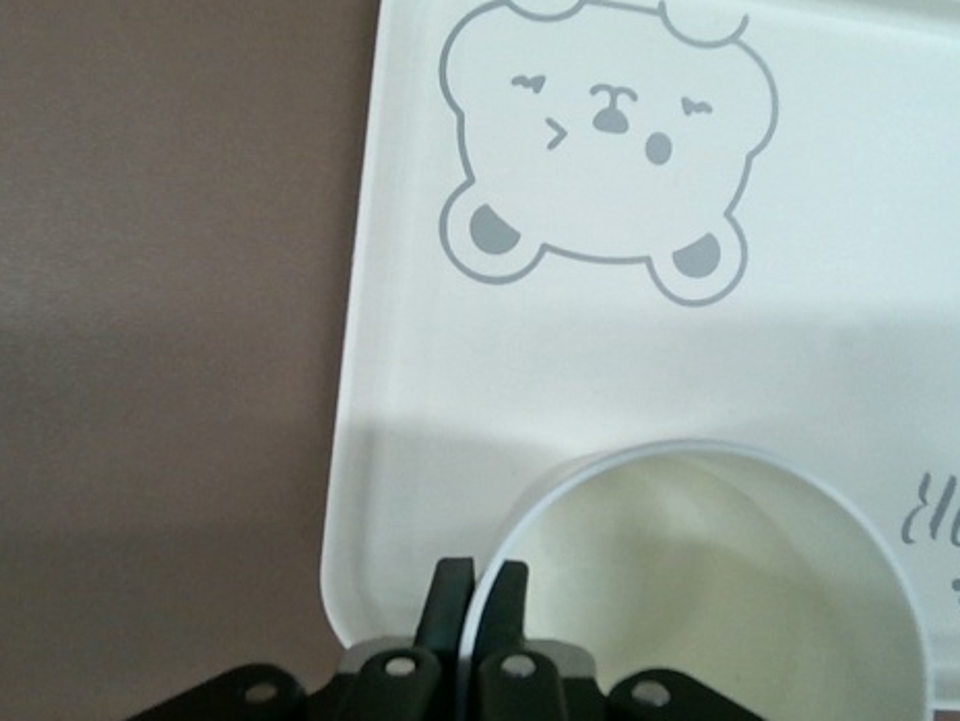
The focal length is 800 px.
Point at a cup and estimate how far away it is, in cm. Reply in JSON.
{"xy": [709, 560], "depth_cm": 20.2}
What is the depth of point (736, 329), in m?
0.246
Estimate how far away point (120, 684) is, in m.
0.228
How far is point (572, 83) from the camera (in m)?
0.237
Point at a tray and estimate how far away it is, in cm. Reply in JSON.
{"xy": [845, 222], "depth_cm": 25.0}
